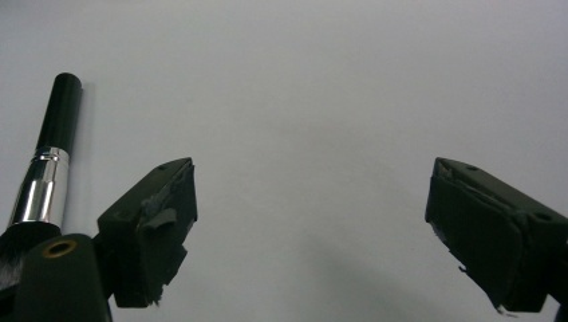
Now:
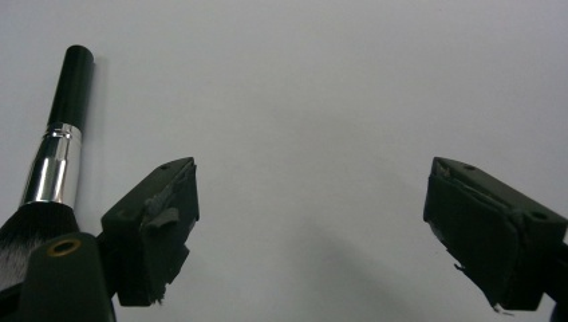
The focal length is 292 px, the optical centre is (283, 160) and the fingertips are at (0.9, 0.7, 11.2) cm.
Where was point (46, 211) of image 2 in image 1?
[32, 230]
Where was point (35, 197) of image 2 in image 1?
[22, 218]
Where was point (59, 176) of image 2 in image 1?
[46, 197]
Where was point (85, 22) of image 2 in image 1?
[73, 50]
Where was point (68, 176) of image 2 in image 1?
[55, 196]
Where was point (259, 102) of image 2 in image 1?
[247, 116]
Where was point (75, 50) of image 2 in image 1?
[63, 77]
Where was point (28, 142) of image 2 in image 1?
[18, 168]
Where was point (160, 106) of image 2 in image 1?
[146, 126]
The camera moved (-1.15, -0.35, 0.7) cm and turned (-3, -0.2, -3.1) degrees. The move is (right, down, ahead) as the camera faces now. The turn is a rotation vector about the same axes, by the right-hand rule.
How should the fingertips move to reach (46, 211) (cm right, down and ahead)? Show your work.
Same point in image 1: (32, 230)
Lens distortion: small
With the camera's turn undone = (32, 230) rotated by (3, 0.2, 3.1) degrees = (33, 200)
Disparity in x = 33 − 46 = -13 px
Pixels from centre = 33 − 283 = -250 px
Depth = (focal length × move right − pixels from centre × move ahead) / disparity = (292 × (-1.15) − (-250) × 0.7) / (-13) = (-335.8 − (-175)) / (-13) = -160.8 / (-13) = 12.4 cm
Right of the camera = (x − centre x) × depth / focal length = (46 − 283) × 12.4 / 292 = -10.1 cm
Down from the camera = (y − centre y) × depth / focal length = (211 − 160) × 12.4 / 292 = 2.2 cm
From the fingertips = (right, down, depth) − fingertips = (-10.1, 2.2, 12.4) − (0.9, 0.7, 11.2) = (-11.0, 1.5, 1.2) cm
If I closed now, would that point be between the fingertips? no
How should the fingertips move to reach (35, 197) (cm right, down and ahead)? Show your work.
Same point in image 1: (22, 218)
Lens distortion: small
With the camera's turn undone = (22, 218) rotated by (3, 0.2, 3.1) degrees = (24, 188)
Disparity in x = 24 − 35 = -11 px
Pixels from centre = 24 − 283 = -259 px
Depth = (focal length × move right − pixels from centre × move ahead) / disparity = (292 × (-1.15) − (-259) × 0.7) / (-11) = (-335.8 − (-181.3)) / (-11) = -154.5 / (-11) = 14.0 cm
Right of the camera = (x − centre x) × depth / focal length = (35 − 283) × 14.0 / 292 = -11.9 cm
Down from the camera = (y − centre y) × depth / focal length = (197 − 160) × 14.0 / 292 = 1.8 cm
From the fingertips = (right, down, depth) − fingertips = (-11.9, 1.8, 14.0) − (0.9, 0.7, 11.2) = (-12.8, 1.1, 2.8) cm
If I closed now, would that point be between the fingertips? no
